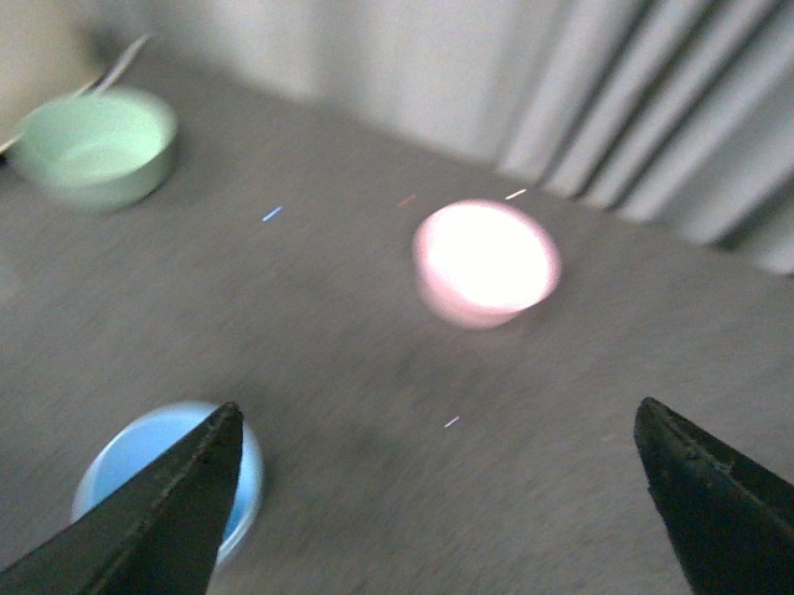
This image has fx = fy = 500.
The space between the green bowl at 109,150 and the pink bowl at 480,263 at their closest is 0.238 m.
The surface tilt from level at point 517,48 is 87 deg.
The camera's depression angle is 52 deg.
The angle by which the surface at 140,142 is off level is 53 deg.
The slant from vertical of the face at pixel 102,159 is 81 deg.
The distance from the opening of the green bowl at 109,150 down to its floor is 0.039 m.
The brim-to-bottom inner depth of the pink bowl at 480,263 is 0.045 m.
